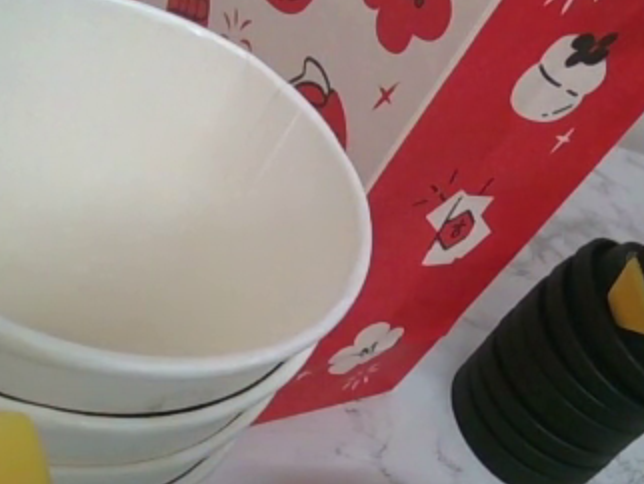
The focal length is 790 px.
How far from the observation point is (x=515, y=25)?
0.211m

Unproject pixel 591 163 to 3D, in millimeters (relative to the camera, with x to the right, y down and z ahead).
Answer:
(105, -31, 295)

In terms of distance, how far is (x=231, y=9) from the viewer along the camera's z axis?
290 mm

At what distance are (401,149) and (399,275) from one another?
0.245 feet

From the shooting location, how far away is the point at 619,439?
13.89 inches

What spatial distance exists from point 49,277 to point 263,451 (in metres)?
0.175

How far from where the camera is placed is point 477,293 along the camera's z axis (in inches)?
13.45

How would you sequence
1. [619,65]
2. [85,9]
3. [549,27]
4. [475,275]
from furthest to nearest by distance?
[475,275] > [619,65] > [549,27] > [85,9]

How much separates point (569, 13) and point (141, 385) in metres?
0.162

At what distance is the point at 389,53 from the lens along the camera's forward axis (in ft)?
0.751

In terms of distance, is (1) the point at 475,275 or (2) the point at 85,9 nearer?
(2) the point at 85,9

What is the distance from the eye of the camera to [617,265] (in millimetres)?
349

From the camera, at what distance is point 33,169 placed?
0.573ft

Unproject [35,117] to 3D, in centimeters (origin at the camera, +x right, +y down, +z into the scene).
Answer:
(-5.8, -2.6, 16.8)

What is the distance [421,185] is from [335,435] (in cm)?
15.4

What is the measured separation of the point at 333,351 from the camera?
31.5cm

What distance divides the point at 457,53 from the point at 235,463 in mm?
201

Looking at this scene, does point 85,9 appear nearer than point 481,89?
Yes

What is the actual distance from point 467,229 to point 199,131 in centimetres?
14.3

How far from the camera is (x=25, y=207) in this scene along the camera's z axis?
0.178 meters

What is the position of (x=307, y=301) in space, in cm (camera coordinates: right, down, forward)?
(-0.2, 1.1, 15.2)

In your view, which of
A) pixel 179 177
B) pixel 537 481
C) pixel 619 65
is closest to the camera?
pixel 179 177
